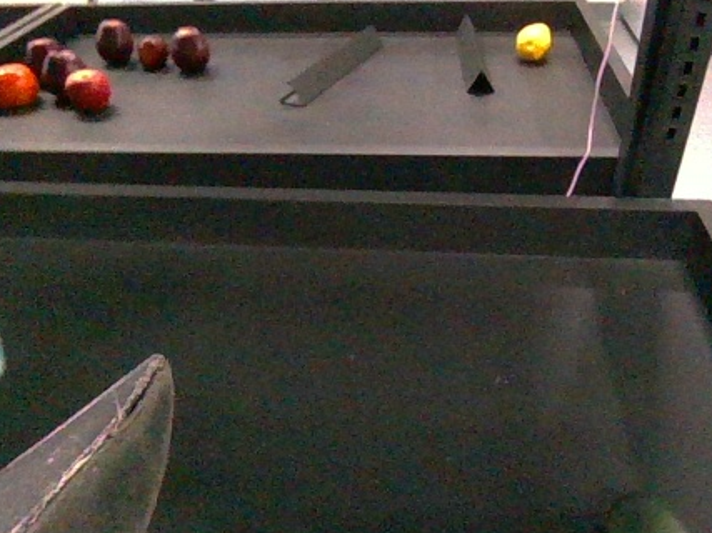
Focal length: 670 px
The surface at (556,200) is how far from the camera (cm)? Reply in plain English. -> It's about 76.1 centimeters away.
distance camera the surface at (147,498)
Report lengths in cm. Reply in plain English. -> Roughly 9.3 centimeters from the viewpoint.
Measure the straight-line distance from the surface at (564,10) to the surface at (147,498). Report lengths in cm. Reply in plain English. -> That's roughly 149.2 centimeters.
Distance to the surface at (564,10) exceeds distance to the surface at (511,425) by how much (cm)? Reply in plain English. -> 79.1 centimeters, approximately.
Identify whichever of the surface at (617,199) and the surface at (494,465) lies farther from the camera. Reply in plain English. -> I think the surface at (617,199).
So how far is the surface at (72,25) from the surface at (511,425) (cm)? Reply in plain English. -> Around 140.8 centimeters.
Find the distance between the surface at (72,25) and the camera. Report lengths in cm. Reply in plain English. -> The surface at (72,25) sits about 152.7 centimeters away.
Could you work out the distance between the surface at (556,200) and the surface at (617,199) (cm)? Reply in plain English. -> Around 7.3 centimeters.
